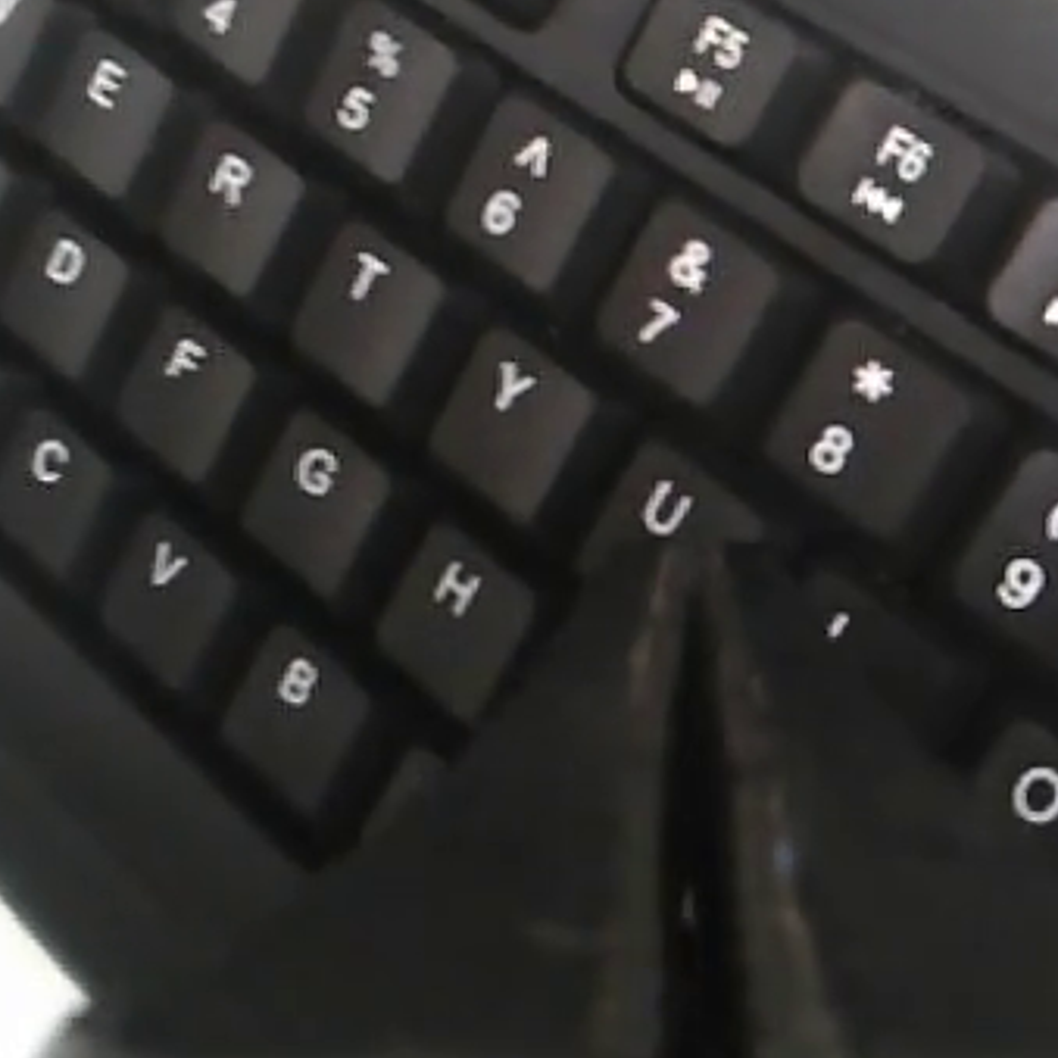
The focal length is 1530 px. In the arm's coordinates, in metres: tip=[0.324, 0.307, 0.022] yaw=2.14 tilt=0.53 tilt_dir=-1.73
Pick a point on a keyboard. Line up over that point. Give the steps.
Keyboard: pixel (316, 163)
Going straight down, the gripper lands at: (757, 692)
Offset right in the image ≈ -0.049 m
Offset up in the image ≈ 0.047 m
Image right, in the arm's axes = (cos(yaw), sin(yaw)) = (cos(2.14), sin(2.14)) = (-0.539, 0.842)
Image up, in the arm's axes = (-sin(yaw), cos(yaw)) = (-0.842, -0.539)
Move = offset right × image right + offset up × image up = -0.049 × (-0.539, 0.842) + 0.047 × (-0.842, -0.539) = (-0.013, -0.067) m
Target = tip + move = (0.324, 0.307) + (-0.013, -0.067) = (0.311, 0.240) m
Distance to move = √((-0.013)² + (-0.067)²) = 0.068 m
Lined up before moving (within 0.02 m)? 0.068 ≥ 0.02, so no
